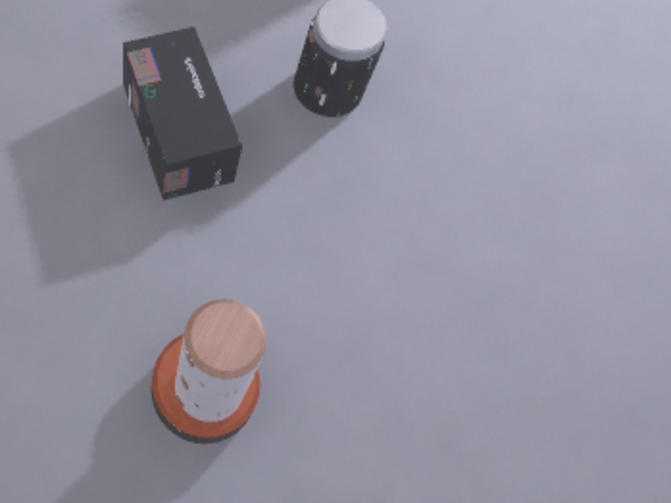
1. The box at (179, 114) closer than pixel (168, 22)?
Yes.
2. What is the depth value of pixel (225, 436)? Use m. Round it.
0.69 m.
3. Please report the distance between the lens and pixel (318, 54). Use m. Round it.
0.77 m.
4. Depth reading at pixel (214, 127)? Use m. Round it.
0.74 m.
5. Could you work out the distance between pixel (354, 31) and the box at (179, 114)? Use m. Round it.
0.17 m.
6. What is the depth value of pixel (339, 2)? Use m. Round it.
0.77 m.
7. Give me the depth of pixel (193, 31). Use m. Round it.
0.77 m.
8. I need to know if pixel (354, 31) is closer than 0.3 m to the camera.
No.
